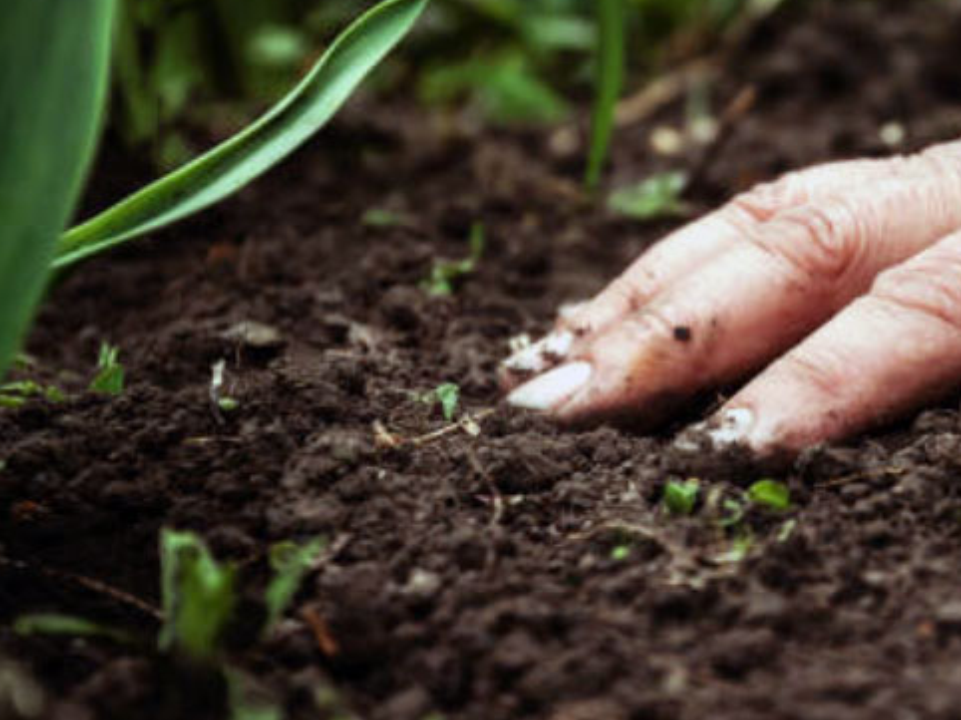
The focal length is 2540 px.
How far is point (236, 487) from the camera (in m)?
0.458
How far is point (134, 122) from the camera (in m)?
0.630
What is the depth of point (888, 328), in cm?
48.6
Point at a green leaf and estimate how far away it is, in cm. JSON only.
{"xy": [262, 130], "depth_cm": 45.5}
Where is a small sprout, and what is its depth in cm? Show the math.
Pixel: (194, 595)
Opposite edges: (186, 533), (200, 659)
Size in pixels = √((200 − 186)² + (659 − 533)²) = 127 px
Real size ≈ 2.0 cm
Depth = focal length × real size / size in pixels = 2540 × 2.0 / 127 = 40.0 cm
